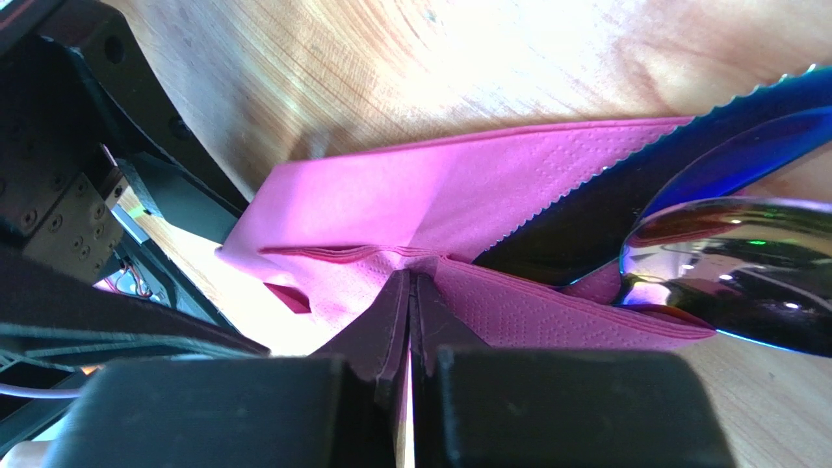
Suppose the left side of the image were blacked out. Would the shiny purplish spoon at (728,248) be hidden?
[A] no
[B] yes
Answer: [A] no
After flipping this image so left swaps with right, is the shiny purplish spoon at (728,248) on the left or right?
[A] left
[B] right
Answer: [A] left
